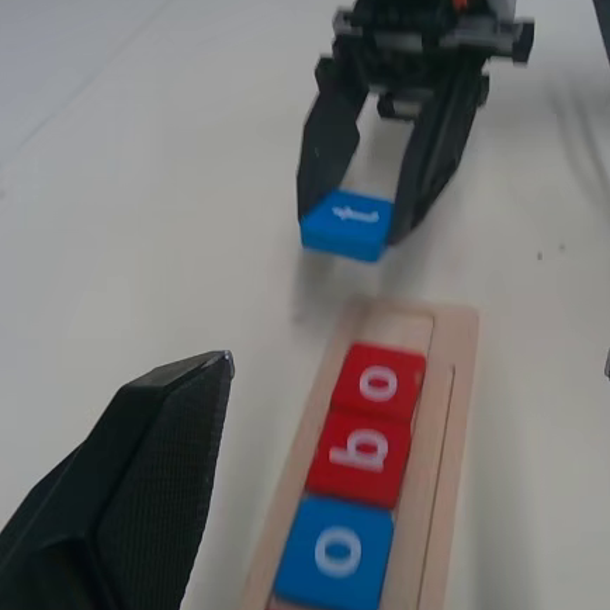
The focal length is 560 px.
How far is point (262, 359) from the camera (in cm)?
23.1
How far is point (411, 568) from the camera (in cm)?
16.7
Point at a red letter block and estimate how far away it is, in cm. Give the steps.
Position in the image: (359, 463)
Edge pixels: (318, 449), (403, 467)
Apparent size = √((403 − 318)² + (467 − 449)²) = 87 px
Physical size ≈ 3.0 cm
Depth = focal length × physical size ÷ apparent size = 560 × 3.0 ÷ 87 = 19.3 cm
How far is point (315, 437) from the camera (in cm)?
20.0
